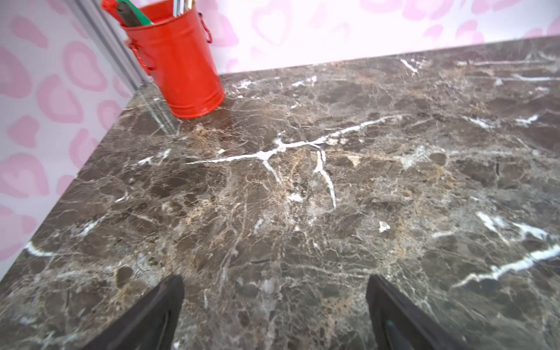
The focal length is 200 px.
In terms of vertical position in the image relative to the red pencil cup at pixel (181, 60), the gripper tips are further down.
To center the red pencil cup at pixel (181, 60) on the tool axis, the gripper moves 115 millimeters to the left and 96 millimeters up.
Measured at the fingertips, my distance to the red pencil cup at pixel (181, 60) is 264 millimeters.
